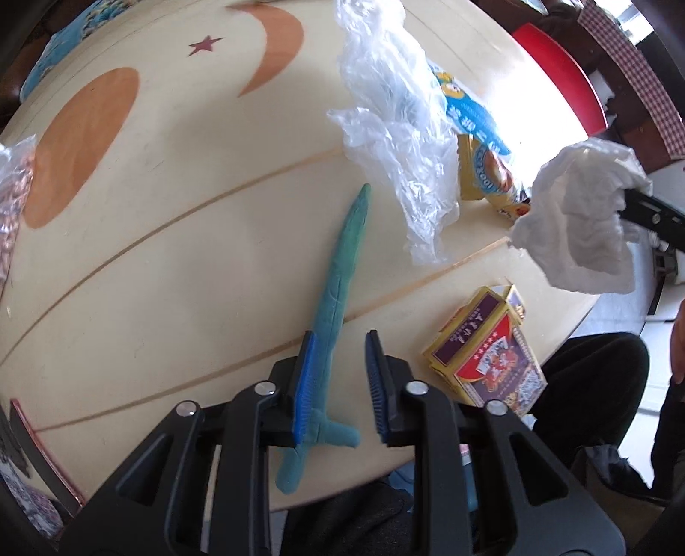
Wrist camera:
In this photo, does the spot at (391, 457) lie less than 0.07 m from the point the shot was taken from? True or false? false
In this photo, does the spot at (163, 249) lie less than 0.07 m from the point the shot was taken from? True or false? false
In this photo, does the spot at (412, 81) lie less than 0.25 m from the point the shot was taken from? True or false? true
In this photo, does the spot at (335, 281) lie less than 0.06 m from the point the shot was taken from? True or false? false
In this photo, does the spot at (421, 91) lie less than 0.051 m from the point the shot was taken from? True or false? false
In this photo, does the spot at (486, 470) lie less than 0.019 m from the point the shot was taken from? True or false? false
